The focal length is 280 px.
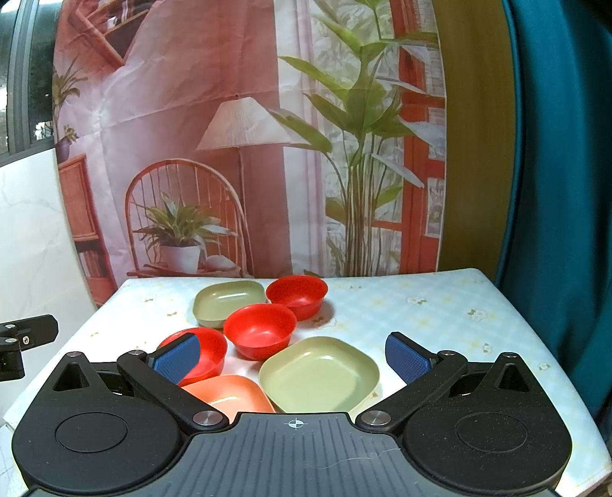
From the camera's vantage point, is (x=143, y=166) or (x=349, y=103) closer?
(x=349, y=103)

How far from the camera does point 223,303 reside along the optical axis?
59.7 cm

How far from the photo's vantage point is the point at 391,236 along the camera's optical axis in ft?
2.237

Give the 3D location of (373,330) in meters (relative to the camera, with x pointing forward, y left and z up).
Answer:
(0.484, -0.138, -0.112)

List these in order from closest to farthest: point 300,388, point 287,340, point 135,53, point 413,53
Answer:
point 300,388
point 287,340
point 413,53
point 135,53

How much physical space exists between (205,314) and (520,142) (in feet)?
2.890

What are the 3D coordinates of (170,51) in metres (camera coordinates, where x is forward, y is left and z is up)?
(0.545, 0.333, 0.575)

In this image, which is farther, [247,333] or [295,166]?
[295,166]

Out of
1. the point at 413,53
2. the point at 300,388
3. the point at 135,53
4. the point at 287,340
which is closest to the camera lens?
the point at 300,388

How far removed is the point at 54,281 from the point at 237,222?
926 mm

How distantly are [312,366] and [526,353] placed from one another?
0.374 metres

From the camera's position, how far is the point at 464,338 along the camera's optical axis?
426 mm

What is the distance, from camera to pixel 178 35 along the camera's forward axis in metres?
0.521

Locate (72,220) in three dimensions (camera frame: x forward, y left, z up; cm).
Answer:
(82.4, 83.5, 17.6)

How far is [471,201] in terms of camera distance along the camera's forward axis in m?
0.628

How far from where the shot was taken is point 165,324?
539 mm

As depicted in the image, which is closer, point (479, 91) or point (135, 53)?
point (479, 91)

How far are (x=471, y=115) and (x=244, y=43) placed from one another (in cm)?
57.5

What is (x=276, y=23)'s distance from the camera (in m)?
0.493

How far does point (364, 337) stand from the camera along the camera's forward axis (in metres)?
0.472

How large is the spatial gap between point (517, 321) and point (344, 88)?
0.619 meters

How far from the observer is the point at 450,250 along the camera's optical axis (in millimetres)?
675

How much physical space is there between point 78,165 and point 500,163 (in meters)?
1.297
